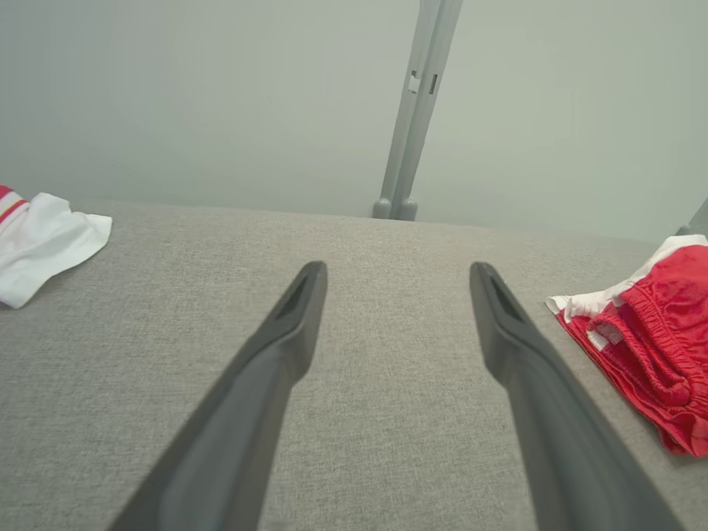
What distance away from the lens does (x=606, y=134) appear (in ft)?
2.401

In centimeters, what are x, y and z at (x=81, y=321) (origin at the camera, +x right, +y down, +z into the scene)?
(-17.3, 3.5, 23.9)

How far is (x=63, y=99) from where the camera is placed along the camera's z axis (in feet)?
1.767

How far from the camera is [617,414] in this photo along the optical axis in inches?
9.36

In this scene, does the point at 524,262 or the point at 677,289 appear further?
the point at 524,262

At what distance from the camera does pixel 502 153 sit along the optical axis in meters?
0.724

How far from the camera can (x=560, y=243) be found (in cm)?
45.1

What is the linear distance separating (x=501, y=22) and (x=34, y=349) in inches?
28.79

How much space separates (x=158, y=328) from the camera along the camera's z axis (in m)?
0.243

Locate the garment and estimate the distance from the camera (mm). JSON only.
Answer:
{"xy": [695, 355], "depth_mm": 237}

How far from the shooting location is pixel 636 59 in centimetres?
63.7

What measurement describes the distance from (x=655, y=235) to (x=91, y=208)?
1.280 metres

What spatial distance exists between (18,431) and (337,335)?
0.174m

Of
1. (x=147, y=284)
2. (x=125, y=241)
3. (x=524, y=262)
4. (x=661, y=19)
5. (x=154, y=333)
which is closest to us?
(x=154, y=333)

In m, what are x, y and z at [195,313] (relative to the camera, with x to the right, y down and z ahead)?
(-0.109, 0.033, 0.257)

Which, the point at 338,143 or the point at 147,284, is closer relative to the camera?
the point at 147,284

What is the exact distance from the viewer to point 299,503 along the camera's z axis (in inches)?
6.96

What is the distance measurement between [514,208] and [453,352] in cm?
66.8
